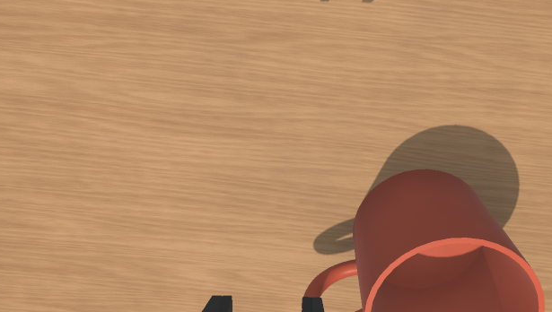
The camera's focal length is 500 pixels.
**Between point [31, 53] and point [289, 47], how far is it?
(A) 105mm
(B) 155mm**
(B)

**distance from camera to point [291, 228]?
(A) 142mm
(B) 337mm
(C) 219mm**
(B)

**What's the camera depth reading for the mug at [439, 284]?
(A) 241mm
(B) 339mm**
(B)

**quick q: point [234, 211] under 100mm from the cam?
(A) Yes
(B) No**
(B)

**Please report the distance between the lens and point [324, 71].
(A) 141mm
(B) 300mm**
(B)

**How far back from the lens is point [31, 53]?
(A) 627mm
(B) 311mm**
(B)

**How much is the distance from point [291, 46] to the mug at [439, 284]?
(A) 190mm
(B) 336mm
(C) 1052mm
(D) 595mm**
(A)

**depth of point [215, 180]
(A) 330mm
(B) 153mm**
(A)

